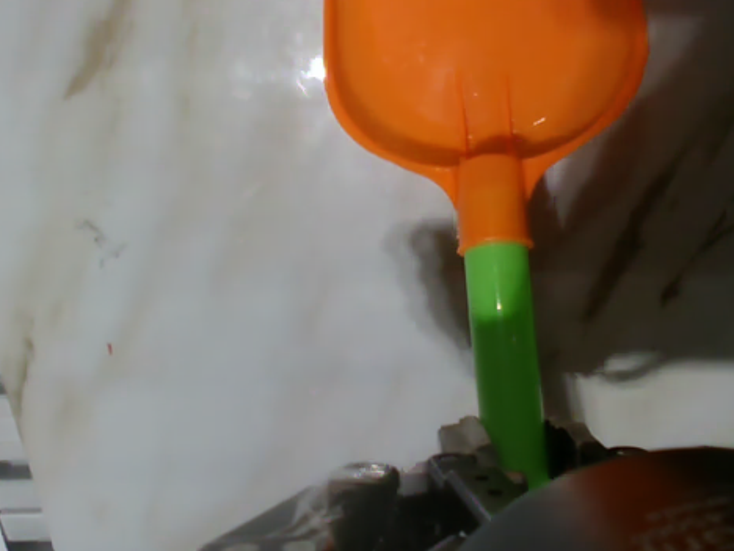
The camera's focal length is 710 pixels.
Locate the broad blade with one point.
column 485, row 74
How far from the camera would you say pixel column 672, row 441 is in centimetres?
approximately 28.5 cm
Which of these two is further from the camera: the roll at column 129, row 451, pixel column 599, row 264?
I can't tell, because I don't see any roll.
